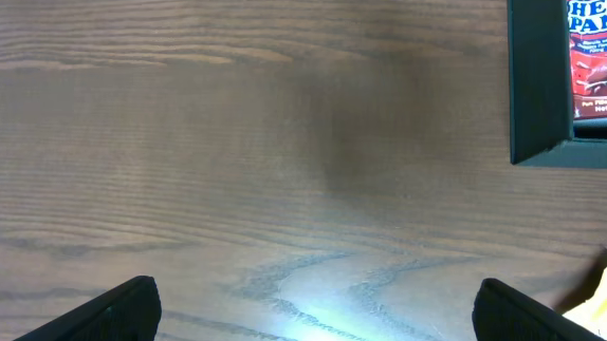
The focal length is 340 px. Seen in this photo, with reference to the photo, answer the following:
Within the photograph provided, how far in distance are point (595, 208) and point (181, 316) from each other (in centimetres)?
36.6

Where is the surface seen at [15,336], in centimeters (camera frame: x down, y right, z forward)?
(16.1, -28.0, 33.7)

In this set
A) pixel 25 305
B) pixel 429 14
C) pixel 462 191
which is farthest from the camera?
pixel 25 305

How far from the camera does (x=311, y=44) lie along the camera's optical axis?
0.34 m

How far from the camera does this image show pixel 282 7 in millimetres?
347

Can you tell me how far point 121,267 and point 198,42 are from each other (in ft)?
0.77

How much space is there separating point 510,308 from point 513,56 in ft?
0.96

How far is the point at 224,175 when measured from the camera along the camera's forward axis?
1.075 feet

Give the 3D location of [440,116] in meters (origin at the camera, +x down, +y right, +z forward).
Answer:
(-0.048, 0.122, 0.303)

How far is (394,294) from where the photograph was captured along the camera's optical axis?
28.4cm

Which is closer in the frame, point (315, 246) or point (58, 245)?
point (315, 246)

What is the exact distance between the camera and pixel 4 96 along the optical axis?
0.39 meters

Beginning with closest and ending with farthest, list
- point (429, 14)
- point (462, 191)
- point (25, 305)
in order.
1. point (462, 191)
2. point (429, 14)
3. point (25, 305)

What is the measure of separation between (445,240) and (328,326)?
0.405 ft

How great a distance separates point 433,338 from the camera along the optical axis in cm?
27.3

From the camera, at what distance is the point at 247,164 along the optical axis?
12.82 inches

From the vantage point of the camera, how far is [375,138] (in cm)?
30.9

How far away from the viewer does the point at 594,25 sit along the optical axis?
0.780 ft

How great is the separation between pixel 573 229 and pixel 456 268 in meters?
0.10

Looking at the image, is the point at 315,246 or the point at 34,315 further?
the point at 34,315

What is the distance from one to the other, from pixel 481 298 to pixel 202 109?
1.013 ft

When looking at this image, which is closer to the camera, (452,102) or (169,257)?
(452,102)

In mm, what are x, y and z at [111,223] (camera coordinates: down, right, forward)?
(52, -188, 340)
